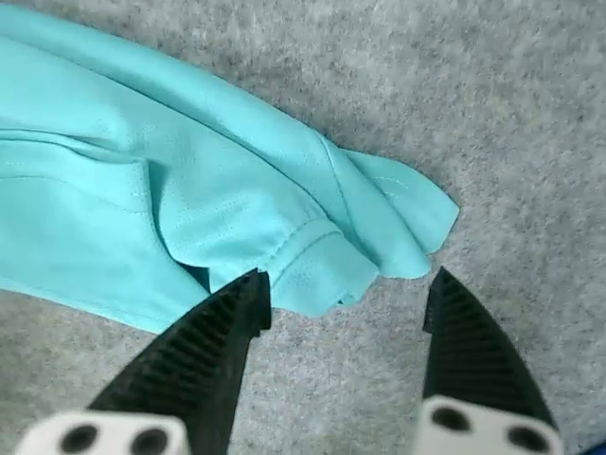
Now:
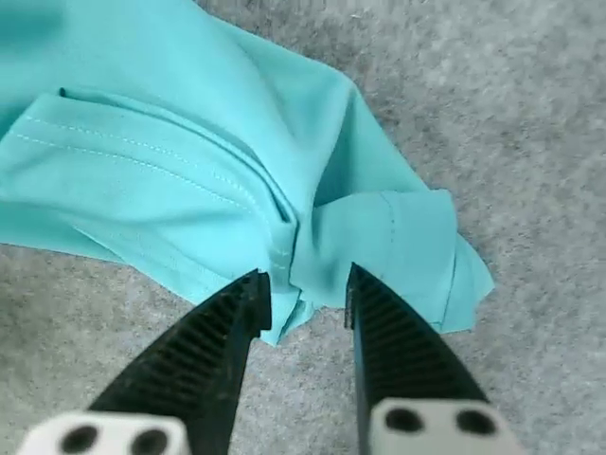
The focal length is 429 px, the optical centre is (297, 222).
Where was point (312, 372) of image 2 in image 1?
[308, 344]
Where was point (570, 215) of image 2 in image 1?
[519, 111]
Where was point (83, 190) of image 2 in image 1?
[15, 217]
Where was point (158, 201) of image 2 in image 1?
[81, 209]
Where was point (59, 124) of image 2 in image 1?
out of view
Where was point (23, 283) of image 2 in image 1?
[15, 322]
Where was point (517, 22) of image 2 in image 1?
out of view
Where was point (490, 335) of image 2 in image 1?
[478, 263]
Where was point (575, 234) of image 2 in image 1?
[532, 130]
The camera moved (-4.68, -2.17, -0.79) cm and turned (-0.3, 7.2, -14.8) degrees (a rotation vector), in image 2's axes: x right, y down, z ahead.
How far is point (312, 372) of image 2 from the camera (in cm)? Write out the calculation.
Match in image 1: (308, 344)
Lens distortion: small
Without the rotation = (308, 344) rotated by (0.3, -7.2, 14.8) degrees = (223, 334)
Disparity in x = 223 - 312 = -89 px
Pixels from centre = 223 - 297 = -74 px
Depth = (focal length × move right - pixels from centre × move ahead) / disparity = (429 × (-4.68) - (-74) × (-0.79)) / (-89) = (-2007.72 - 58.46) / (-89) = -2066.18 / (-89) = 23.2 cm
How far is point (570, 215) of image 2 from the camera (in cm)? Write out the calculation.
Match in image 1: (519, 111)
Lens distortion: small
Without the rotation = (519, 111) rotated by (0.3, -7.2, 14.8) degrees = (475, 165)
Disparity in x = 475 - 570 = -95 px
Pixels from centre = 475 - 297 = 178 px
Depth = (focal length × move right - pixels from centre × move ahead) / disparity = (429 × (-4.68) - 178 × (-0.79)) / (-95) = (-2007.72 - (-140.62)) / (-95) = -1867.1 / (-95) = 19.7 cm
